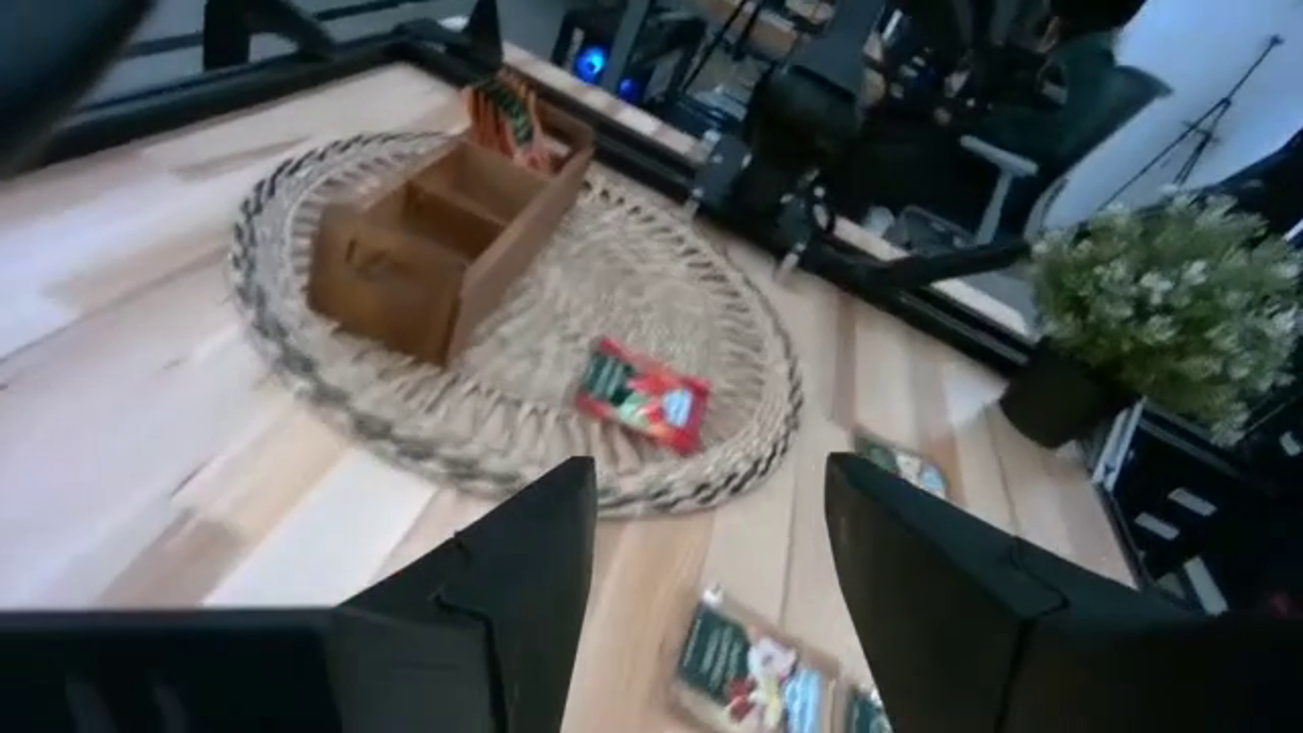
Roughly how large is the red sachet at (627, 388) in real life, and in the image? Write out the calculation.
Physical span ≈ 7.5 cm
Opposite edges: (586, 370), (701, 421)
Span in the image = √((701 − 586)² + (421 − 370)²) = 126 px
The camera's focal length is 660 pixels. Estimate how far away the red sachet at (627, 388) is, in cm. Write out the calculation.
Distance = focal length × physical span ÷ span in the image = 660 × 7.5 ÷ 126 = 39.3 cm
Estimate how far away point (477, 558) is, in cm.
7.0
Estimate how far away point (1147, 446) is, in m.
0.653
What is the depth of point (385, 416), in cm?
31.5
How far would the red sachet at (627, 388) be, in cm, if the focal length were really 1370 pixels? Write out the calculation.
Distance = focal length × physical span ÷ span in the image = 1370 × 7.5 ÷ 126 = 81.5 cm
